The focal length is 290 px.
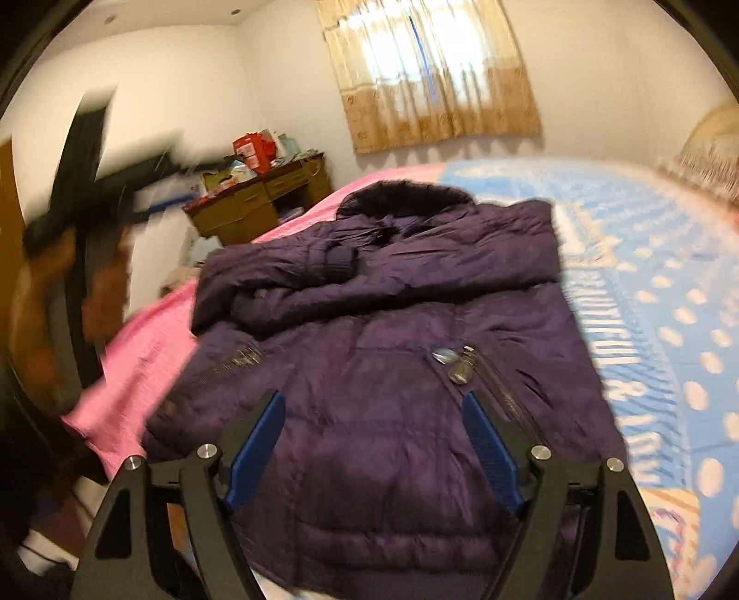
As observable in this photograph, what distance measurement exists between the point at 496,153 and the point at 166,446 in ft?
7.547

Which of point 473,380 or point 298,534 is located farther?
point 473,380

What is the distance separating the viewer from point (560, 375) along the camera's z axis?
15.9 cm

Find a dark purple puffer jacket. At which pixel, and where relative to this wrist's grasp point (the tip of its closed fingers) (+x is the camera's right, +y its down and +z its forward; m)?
(384, 351), offset (0.010, -0.009, 0.111)

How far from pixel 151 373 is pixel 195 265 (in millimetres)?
1728

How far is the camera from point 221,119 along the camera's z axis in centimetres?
172.0

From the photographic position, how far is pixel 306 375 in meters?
0.233

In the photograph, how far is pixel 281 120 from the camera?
81.61 inches

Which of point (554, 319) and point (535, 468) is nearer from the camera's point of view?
point (535, 468)

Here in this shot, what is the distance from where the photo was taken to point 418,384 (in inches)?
7.84

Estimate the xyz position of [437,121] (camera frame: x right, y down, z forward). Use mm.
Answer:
(477, -1431, 1662)

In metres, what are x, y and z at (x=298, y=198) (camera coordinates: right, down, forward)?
(-0.592, -0.980, 2.118)

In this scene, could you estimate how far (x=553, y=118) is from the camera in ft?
4.381

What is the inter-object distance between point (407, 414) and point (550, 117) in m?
2.274

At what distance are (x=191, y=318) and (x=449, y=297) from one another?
0.373m

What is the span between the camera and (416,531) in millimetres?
114

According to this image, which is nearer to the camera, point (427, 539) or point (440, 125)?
point (427, 539)

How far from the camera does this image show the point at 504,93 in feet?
4.414
